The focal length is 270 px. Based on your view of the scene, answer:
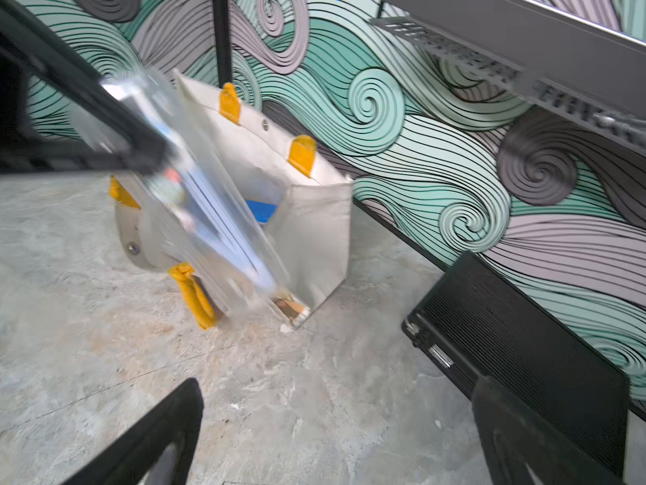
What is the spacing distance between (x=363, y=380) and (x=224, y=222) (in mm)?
336

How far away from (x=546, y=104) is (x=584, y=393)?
398mm

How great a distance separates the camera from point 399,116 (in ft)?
1.700

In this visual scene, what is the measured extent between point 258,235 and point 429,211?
0.474 meters

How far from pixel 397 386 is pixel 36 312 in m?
0.498

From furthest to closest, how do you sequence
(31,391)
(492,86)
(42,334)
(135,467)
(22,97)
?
1. (492,86)
2. (42,334)
3. (31,391)
4. (22,97)
5. (135,467)

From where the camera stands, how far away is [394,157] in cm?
56.0

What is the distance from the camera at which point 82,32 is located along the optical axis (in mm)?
524

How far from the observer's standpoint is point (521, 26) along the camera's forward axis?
243mm

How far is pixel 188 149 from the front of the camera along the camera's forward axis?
14.0cm

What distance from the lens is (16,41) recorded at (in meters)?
0.099

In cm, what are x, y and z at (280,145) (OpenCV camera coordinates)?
(-5.3, -11.7, 35.3)

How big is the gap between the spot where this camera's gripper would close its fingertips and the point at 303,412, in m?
0.309

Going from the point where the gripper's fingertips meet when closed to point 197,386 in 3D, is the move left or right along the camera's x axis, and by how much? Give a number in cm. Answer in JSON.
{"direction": "left", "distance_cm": 4.9}

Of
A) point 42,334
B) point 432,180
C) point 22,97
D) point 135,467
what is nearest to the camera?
point 135,467

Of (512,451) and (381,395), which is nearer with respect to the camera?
(512,451)

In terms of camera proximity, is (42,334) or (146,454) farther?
(42,334)

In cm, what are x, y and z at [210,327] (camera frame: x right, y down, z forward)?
(-15.7, 11.1, 38.7)

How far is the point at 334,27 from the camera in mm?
524

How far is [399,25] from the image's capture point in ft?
1.092

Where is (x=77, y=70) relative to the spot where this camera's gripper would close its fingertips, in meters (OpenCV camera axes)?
(-0.101, -0.113, 0.014)

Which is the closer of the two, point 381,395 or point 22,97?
point 22,97

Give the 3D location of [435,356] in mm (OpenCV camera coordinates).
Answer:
(170, 159, 406)

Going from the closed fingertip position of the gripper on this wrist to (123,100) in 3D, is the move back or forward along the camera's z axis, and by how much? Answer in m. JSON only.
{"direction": "forward", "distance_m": 0.027}

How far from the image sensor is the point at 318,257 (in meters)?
0.401

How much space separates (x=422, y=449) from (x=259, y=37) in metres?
0.824
